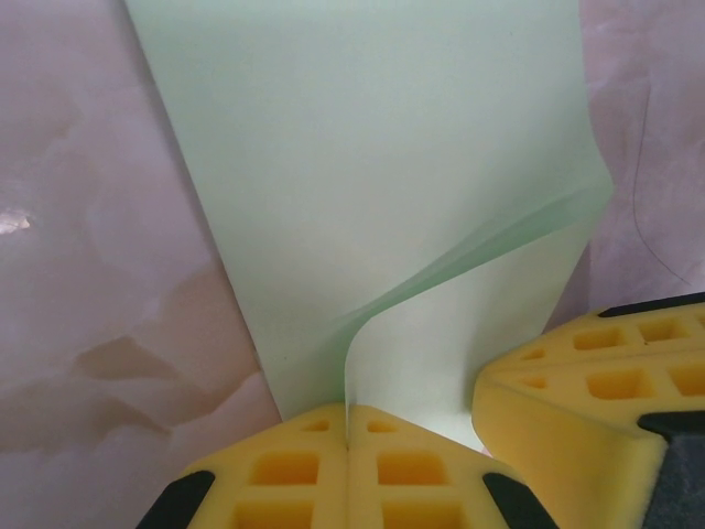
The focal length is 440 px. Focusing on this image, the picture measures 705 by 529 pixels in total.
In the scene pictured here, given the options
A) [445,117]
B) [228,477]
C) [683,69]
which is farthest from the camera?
[683,69]

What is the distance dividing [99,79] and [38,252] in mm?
27

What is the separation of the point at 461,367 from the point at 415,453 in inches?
1.43

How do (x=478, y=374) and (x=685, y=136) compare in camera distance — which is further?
(x=685, y=136)

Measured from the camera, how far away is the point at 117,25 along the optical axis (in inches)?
2.45

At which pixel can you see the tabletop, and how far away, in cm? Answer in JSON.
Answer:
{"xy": [99, 276], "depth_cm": 6.9}

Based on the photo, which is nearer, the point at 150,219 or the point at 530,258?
the point at 150,219

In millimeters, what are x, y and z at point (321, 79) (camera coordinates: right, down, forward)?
(-4, -33, 76)

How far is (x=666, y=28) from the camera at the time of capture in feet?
0.370

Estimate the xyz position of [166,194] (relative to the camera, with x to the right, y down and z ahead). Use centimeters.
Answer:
(-2.9, -1.2, 7.0)

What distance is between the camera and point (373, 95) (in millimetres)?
81

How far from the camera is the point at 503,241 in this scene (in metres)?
0.102

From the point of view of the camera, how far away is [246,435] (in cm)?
8.6

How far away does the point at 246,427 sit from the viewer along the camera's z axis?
0.085 meters

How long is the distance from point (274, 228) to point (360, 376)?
37 millimetres

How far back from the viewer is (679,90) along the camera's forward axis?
12.1cm

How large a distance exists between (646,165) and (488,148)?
6.1 cm

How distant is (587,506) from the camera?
0.069m
